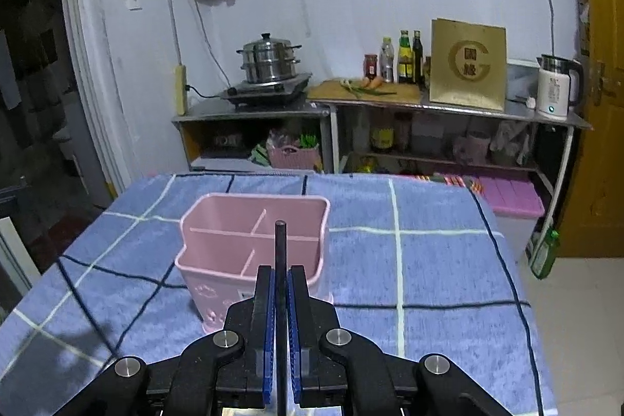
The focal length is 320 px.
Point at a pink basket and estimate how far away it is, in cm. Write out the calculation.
Position in the image: (289, 156)
Edge pixels: (268, 157), (320, 158)
Span in pixels = sqrt((320 - 268)^2 + (158 - 157)^2) = 52 px
True span: about 22.9 cm
Distance from the camera = focal length * true span / span in pixels = 320 * 22.9 / 52 = 140.9 cm
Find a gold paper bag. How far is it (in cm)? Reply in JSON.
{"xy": [469, 54], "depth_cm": 86.7}
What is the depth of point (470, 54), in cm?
86.6
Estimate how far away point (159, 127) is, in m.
1.362
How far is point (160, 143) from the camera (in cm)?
138.3
